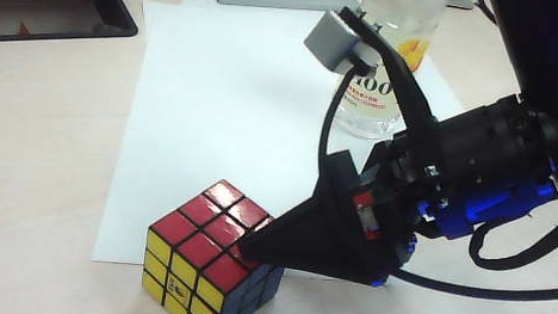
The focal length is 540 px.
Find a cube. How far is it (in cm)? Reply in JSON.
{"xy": [199, 276], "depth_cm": 27.6}
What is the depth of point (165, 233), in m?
0.28
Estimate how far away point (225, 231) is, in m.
0.30
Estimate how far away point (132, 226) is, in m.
0.35
